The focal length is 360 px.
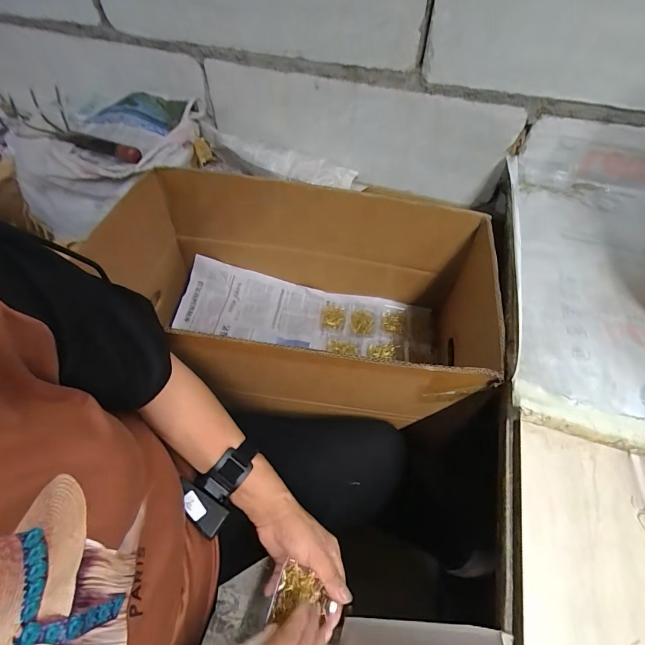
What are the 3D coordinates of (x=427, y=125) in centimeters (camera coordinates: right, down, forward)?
(18.9, -35.5, 64.7)

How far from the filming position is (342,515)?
596 mm

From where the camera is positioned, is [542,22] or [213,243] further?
[213,243]

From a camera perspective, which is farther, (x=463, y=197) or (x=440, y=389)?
(x=463, y=197)

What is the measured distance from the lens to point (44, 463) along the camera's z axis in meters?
0.208

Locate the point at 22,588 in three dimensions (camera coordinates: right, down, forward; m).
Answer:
(-0.161, 0.142, 0.193)

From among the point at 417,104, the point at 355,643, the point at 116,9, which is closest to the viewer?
the point at 355,643

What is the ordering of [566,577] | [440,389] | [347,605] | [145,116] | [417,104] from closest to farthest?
[566,577] → [347,605] → [440,389] → [417,104] → [145,116]

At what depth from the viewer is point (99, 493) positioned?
23.4 cm

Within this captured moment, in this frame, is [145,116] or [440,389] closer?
[440,389]

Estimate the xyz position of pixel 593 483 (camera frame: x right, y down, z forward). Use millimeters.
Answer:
(257, 153, 341)

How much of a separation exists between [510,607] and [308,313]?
0.595 m

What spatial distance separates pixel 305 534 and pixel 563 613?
23.1 cm

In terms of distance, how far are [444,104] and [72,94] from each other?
0.840m

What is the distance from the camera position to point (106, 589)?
241mm

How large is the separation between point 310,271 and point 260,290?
124 millimetres

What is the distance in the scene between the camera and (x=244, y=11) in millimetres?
657

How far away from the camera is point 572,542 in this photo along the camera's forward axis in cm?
31.1

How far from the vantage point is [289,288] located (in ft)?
2.696

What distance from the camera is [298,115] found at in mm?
669

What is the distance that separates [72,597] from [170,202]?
618 mm

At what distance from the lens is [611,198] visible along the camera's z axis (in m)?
0.608

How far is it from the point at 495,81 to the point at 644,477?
57.6 cm
